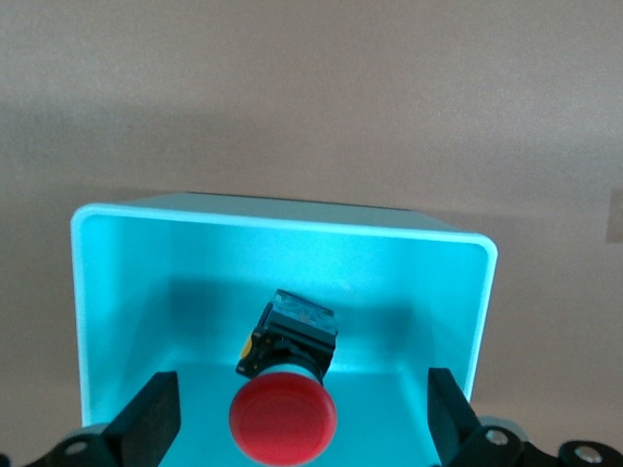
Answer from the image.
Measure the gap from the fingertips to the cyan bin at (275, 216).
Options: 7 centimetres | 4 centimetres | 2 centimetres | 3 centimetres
7 centimetres
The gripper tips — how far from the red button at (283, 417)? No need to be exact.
2 centimetres.
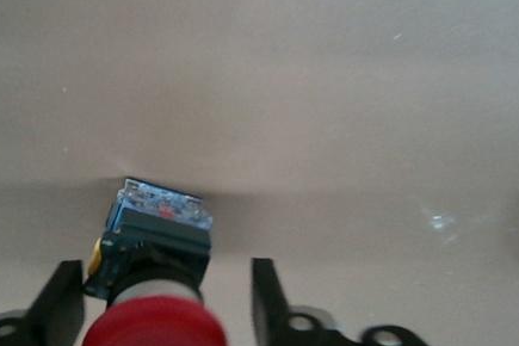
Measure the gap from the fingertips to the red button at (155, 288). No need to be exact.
4 centimetres.
